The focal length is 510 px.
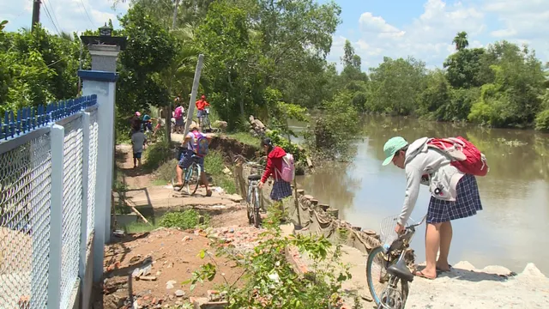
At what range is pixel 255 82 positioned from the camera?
2052 centimetres

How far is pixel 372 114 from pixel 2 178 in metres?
71.9

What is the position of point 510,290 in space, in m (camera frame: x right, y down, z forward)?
(1.93, 1.11, 4.13)

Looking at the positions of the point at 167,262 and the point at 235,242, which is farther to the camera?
the point at 235,242

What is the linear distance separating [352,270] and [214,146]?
37.3 ft

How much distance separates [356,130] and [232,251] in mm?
18078

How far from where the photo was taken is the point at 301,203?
909 cm

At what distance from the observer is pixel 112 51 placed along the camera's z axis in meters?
6.01

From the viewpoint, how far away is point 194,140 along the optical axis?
31.7ft

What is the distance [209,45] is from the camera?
19.0 metres

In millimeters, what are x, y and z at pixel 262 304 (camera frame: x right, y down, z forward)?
(-98, 1175, 3967)

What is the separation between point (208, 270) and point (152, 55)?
33.4ft

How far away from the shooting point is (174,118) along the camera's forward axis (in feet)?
67.1

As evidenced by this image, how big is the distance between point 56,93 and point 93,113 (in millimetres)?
6109

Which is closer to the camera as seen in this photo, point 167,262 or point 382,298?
point 382,298

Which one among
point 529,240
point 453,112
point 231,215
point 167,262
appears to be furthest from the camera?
point 453,112

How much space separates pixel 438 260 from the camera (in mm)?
4484

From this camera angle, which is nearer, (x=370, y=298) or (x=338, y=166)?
(x=370, y=298)

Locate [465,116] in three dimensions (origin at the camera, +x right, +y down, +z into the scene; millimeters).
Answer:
(19987, -3997, 52938)

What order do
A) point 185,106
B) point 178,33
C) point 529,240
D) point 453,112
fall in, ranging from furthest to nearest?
point 453,112 → point 185,106 → point 178,33 → point 529,240

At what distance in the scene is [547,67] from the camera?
42969 mm

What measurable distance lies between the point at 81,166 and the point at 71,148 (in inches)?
27.3

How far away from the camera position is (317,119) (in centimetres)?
2255
